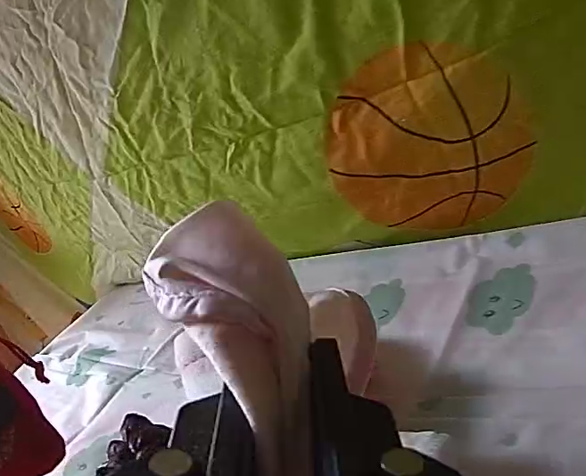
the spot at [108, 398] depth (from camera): 16.1 inches
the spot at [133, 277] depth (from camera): 24.4 inches
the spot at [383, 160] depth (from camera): 14.4 inches
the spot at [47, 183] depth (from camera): 22.3 inches
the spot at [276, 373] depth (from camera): 4.1 inches
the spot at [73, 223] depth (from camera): 23.3 inches
